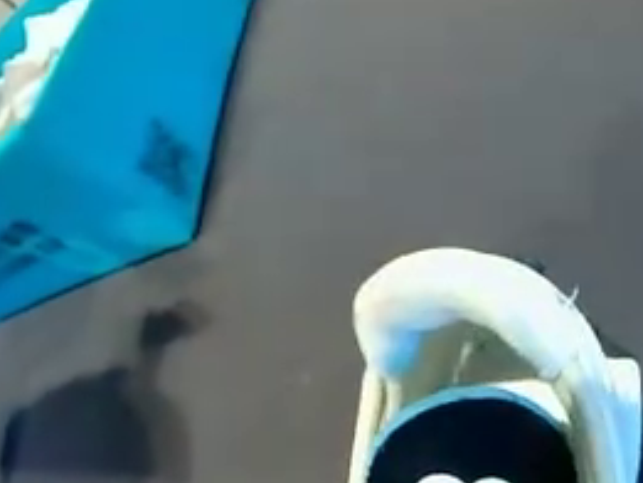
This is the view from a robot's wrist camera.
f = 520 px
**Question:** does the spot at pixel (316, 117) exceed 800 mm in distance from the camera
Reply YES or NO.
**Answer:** NO.

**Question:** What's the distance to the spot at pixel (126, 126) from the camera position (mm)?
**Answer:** It's 290 mm away.

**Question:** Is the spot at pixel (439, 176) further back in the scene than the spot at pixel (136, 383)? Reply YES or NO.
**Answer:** NO.

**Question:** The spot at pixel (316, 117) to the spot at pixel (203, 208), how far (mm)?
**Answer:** 93 mm or so.

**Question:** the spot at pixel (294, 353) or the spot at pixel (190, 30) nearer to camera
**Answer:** The spot at pixel (294, 353) sits closer.

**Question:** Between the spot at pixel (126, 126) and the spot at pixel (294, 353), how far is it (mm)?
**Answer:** It's about 167 mm.

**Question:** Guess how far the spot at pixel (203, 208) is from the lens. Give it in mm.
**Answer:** I'd estimate 342 mm.

